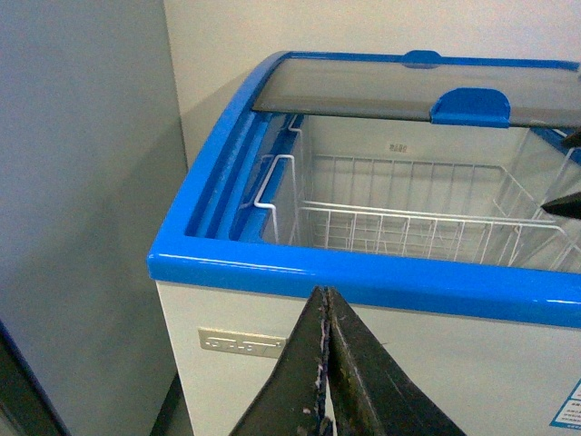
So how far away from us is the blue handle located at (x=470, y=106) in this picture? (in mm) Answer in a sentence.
Relative to the camera, the blue handle located at (x=470, y=106) sits at a depth of 376 mm.
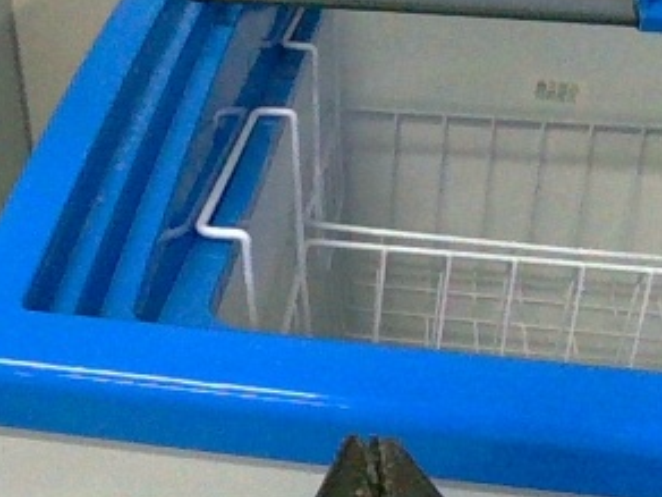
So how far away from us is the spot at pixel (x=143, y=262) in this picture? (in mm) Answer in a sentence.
Relative to the camera, the spot at pixel (x=143, y=262) sits at a depth of 306 mm.
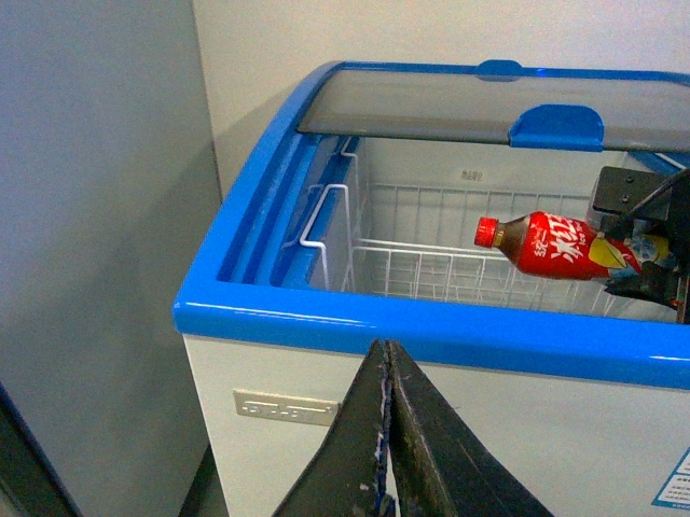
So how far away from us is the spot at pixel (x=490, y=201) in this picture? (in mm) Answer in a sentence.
Relative to the camera, the spot at pixel (x=490, y=201) sits at a depth of 737 mm.
